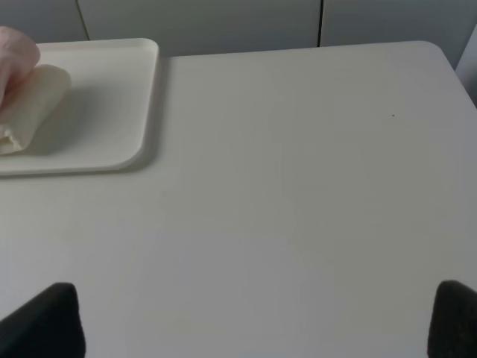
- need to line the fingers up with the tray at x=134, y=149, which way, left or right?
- left
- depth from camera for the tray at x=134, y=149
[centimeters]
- roughly 52.1 cm
